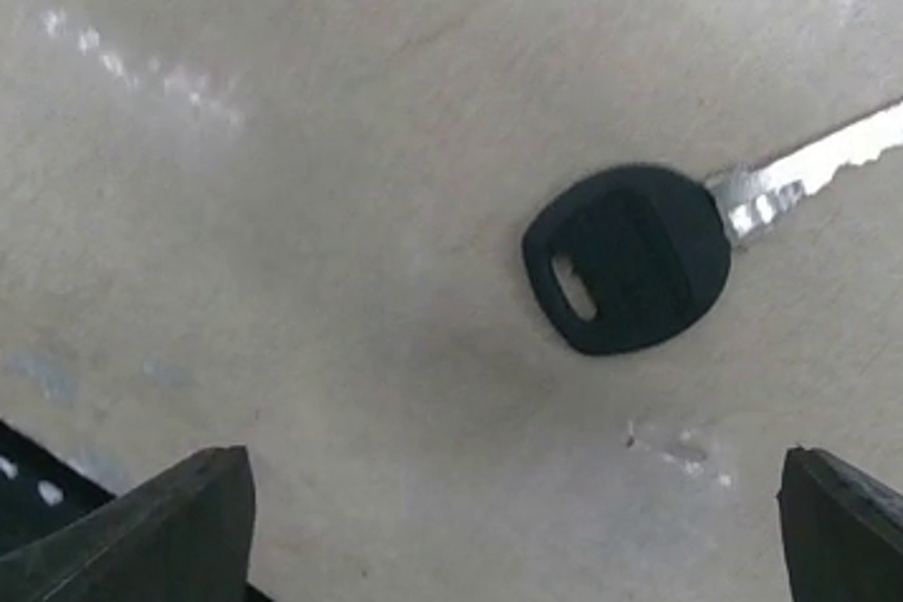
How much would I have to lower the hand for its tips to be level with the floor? roughly 1.0 inches
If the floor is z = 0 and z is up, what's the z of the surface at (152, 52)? roughly 0.0 inches
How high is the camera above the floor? roughly 6.2 inches
